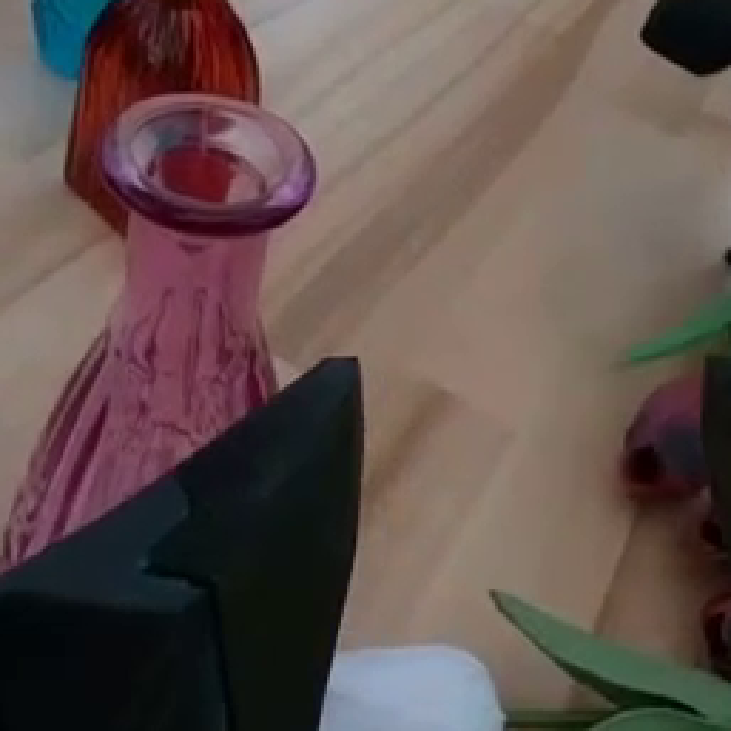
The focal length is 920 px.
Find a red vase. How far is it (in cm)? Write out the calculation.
Pixel: (169, 38)
Endpoints: (85, 53), (258, 86)
Span in pixels = sqrt((258 - 85)**2 + (86 - 53)**2) = 176 px
Actual span ~ 5.7 cm
Depth = focal length * actual span / span in pixels = 920 * 5.7 / 176 = 29.8 cm
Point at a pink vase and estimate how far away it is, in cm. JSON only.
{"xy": [206, 160], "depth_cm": 15.4}
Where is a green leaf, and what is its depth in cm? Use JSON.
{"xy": [641, 681], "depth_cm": 24.0}
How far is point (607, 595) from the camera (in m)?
0.28
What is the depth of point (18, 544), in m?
0.20
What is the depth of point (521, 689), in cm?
25.0
